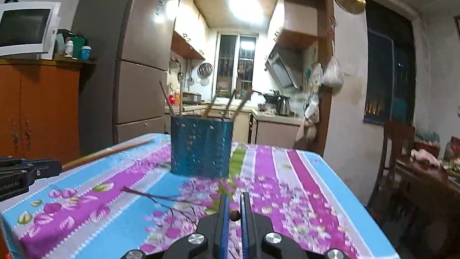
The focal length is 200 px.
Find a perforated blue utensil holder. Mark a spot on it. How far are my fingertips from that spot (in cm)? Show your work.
Where the fingertips would meet: at (236, 207), depth ~ 12.9 cm
Perforated blue utensil holder: at (200, 141), depth ~ 44.1 cm
Ahead = object depth - fingertip depth = 44.1 - 12.9 = 31.2 cm
Right of the fingertips ~ -7.8 cm
Down from the fingertips ~ -6.0 cm
Distance = sqrt(ahead**2 + right**2 + down**2) = sqrt(31.2**2 + (-7.8)**2 + (-6.0)**2) = 32.7 cm
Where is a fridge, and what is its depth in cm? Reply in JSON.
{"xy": [124, 17], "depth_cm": 78.0}
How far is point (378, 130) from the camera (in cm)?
150.2
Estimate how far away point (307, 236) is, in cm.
27.7
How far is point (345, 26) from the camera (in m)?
1.276
